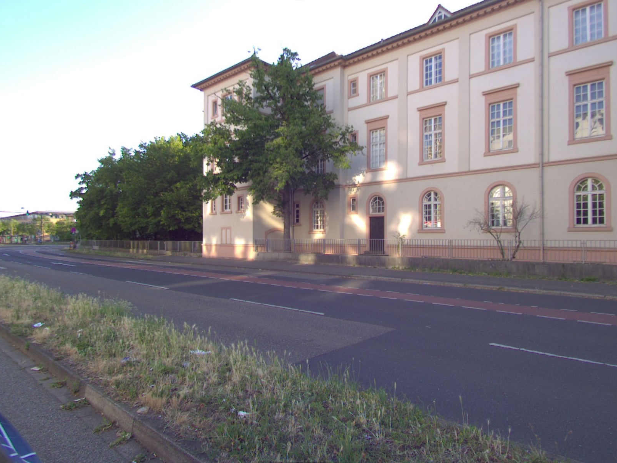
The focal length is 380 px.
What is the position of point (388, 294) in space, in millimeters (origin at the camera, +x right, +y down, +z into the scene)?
(2264, 1734, 10884)

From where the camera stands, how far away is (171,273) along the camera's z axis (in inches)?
702

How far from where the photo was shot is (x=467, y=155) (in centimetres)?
2015

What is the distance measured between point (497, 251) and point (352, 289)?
34.7 ft

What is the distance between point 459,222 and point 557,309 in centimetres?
1225

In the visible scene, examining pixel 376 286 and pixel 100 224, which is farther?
pixel 100 224

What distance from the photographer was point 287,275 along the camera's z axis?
17.4m

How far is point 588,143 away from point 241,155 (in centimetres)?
1700

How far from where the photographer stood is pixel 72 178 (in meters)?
44.5

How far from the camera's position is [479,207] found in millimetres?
19722

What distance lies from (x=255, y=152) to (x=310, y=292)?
13.5m

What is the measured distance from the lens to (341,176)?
82.9 feet

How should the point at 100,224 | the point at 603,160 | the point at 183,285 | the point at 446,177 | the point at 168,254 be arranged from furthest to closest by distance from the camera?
1. the point at 100,224
2. the point at 168,254
3. the point at 446,177
4. the point at 603,160
5. the point at 183,285

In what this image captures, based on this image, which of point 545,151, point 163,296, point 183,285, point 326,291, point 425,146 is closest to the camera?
point 163,296

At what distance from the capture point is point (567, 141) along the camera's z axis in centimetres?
1734

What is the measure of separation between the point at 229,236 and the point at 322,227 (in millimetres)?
6533

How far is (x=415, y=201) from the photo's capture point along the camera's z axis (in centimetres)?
2207

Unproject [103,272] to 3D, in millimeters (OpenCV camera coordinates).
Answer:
(-9415, 1851, 17474)

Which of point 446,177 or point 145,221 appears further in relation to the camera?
point 145,221

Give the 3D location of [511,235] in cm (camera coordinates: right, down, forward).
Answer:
(980, 20, 1872)

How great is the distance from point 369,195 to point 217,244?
1143cm

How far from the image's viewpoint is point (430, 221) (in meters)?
25.9

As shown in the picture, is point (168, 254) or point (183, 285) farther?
point (168, 254)
